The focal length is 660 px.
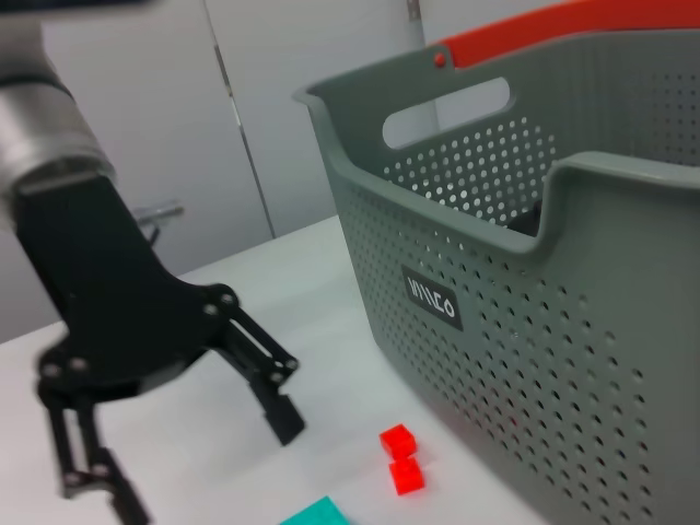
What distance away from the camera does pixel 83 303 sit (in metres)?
0.304

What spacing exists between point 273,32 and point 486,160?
13.79 inches

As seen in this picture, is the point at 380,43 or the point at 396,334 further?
the point at 380,43

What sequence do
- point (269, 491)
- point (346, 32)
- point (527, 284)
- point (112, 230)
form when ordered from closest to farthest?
point (527, 284) → point (112, 230) → point (269, 491) → point (346, 32)

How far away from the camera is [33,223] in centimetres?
30.9

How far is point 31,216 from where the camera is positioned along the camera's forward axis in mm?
310

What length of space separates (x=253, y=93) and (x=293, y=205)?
0.144m

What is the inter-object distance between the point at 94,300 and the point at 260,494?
156 mm

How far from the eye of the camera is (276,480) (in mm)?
394

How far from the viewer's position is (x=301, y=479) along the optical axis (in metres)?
0.391

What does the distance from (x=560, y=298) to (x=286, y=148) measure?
1.989 feet

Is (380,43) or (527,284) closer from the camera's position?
(527,284)

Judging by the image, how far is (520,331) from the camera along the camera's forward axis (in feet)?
0.872

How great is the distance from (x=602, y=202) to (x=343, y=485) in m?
0.248

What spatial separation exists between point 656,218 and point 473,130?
332 mm

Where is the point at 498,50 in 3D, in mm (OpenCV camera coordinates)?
(103, -158, 488)

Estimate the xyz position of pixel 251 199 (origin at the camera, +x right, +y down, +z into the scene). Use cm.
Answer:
(-12.9, -8.2, 81.1)

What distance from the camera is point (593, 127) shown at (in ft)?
1.686

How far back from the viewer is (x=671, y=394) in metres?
0.207

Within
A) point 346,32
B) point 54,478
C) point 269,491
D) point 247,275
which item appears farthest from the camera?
point 346,32

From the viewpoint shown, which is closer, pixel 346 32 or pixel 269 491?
pixel 269 491

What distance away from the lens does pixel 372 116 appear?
464mm

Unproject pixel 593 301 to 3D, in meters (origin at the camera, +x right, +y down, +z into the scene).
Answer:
(0.078, 0.012, 0.219)
